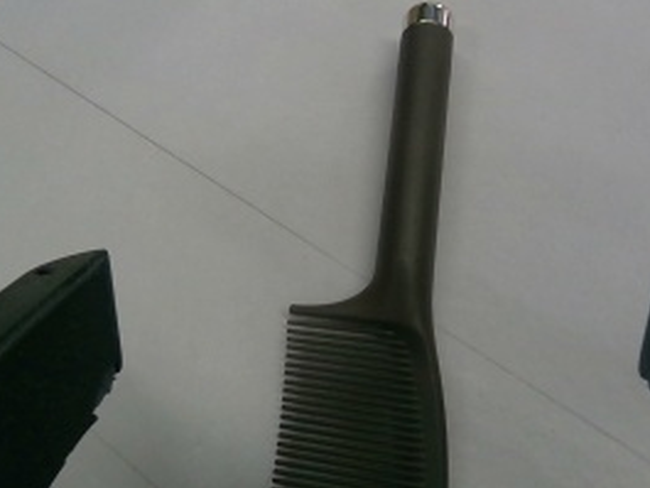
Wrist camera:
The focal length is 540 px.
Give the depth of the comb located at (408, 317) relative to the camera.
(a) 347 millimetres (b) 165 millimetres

b

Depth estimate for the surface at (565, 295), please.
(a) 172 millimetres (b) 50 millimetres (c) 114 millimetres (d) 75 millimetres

a

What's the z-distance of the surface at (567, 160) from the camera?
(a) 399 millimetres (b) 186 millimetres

b

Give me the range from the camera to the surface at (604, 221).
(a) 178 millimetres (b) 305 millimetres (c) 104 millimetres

a

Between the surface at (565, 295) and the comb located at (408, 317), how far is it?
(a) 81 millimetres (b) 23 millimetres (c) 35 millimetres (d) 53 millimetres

d

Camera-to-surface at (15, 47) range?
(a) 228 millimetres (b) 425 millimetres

a

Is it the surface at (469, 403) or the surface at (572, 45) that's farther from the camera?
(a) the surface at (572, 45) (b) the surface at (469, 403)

a

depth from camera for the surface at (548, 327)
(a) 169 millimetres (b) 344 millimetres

a

